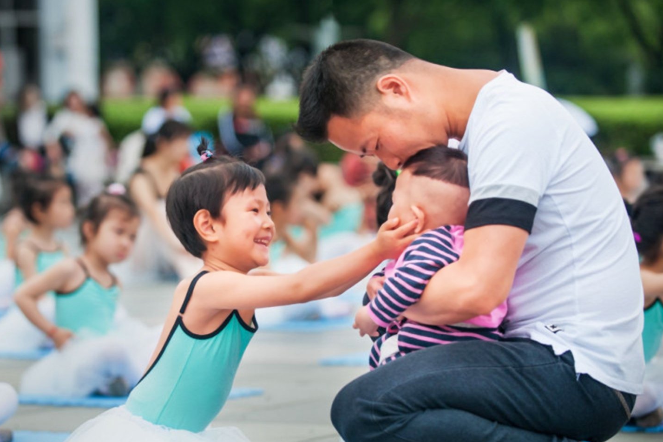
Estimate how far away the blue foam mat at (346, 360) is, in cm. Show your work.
Edge pixels: (320, 359), (368, 359)
Physical span ≈ 30.4 cm
Apparent span = 368 - 320 = 48 px
Focal length ≈ 1270 px
Distance from the camera = focal length × physical span / apparent span = 1270 × 30.4 / 48 = 804.3 cm
